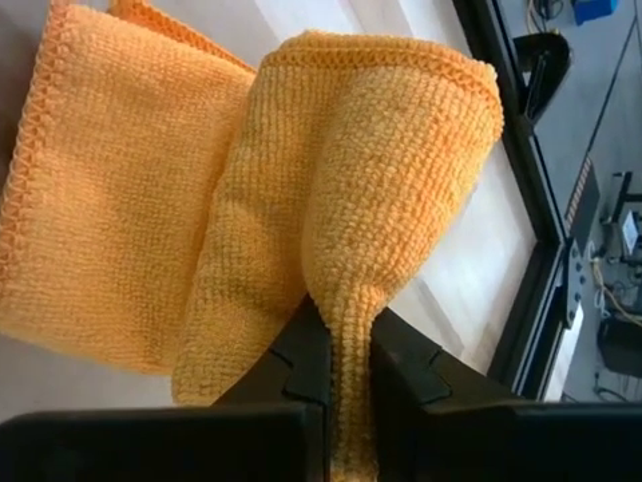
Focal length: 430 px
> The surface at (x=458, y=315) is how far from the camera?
11.9 inches
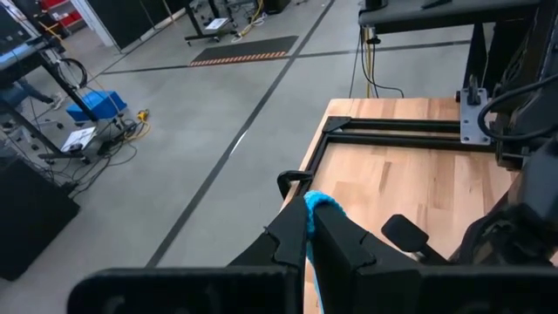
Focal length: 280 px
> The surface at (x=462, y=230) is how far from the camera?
18.1 inches
